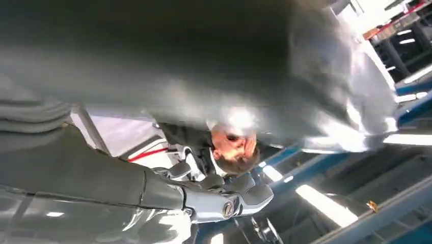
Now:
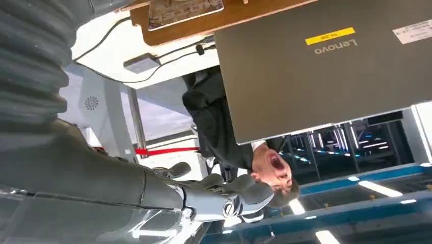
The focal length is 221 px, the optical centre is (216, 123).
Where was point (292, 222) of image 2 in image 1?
[276, 188]
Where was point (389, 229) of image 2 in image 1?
[353, 166]
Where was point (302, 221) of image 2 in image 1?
[283, 184]
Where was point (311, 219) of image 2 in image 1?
[289, 181]
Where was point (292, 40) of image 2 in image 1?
out of view
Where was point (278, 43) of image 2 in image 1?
out of view
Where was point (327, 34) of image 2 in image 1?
out of view
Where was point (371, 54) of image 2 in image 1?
out of view
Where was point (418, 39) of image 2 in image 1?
out of view
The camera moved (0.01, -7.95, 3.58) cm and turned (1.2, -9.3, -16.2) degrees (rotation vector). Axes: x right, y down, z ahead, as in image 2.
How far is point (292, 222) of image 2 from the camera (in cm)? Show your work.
Same point in image 1: (276, 188)
Lens distortion: small
Without the rotation = (276, 188) rotated by (-1.2, 9.3, 16.2) degrees = (294, 217)
Disparity in y = 217 - 222 = -5 px, too small to triangulate
Depth by eye ≈ 356.5 cm
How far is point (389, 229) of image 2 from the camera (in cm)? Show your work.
Same point in image 1: (353, 166)
Lens distortion: small
Without the rotation = (353, 166) rotated by (-1.2, 9.3, 16.2) degrees = (388, 223)
Disparity in y = 223 - 229 = -6 px, too small to triangulate
Depth by eye ≈ 309.9 cm
